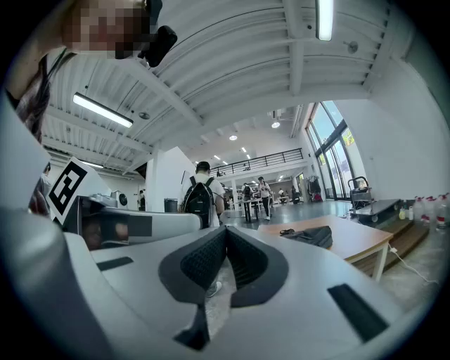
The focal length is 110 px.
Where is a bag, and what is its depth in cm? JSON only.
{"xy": [199, 199], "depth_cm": 98.3}
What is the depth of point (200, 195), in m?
0.982
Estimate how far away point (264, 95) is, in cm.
165.1
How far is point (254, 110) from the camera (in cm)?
177.7
